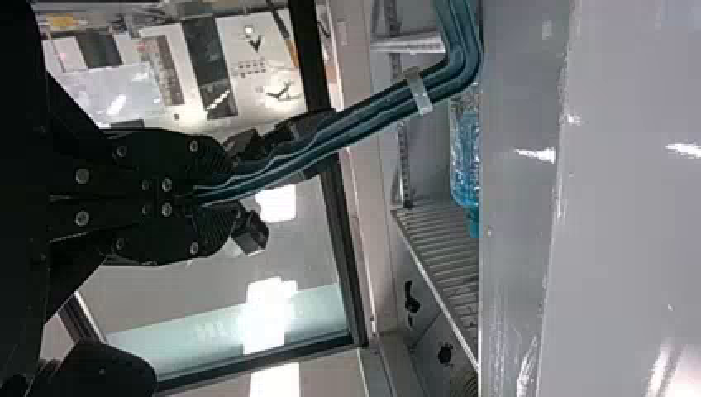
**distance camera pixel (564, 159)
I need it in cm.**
Pixel (564, 159) has a depth from the camera of 11.7 centimeters.

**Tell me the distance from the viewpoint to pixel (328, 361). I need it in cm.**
The distance from the camera to pixel (328, 361) is 101.4 centimeters.

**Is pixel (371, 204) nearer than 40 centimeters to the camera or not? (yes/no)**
no

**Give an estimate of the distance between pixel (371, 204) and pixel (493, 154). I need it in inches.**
distance from pixel (371, 204) to pixel (493, 154) is roughly 26.2 inches

